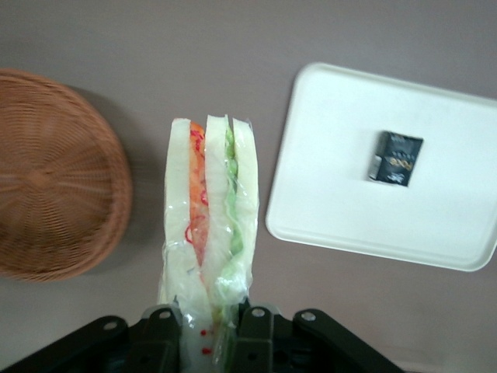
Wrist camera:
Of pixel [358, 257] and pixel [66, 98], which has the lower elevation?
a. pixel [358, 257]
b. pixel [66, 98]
a.
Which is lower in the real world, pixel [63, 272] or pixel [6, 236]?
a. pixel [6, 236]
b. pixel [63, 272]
a.
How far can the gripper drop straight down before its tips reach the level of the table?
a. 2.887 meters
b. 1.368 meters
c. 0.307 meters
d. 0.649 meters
c.
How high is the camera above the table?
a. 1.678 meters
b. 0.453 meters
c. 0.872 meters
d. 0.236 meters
b.
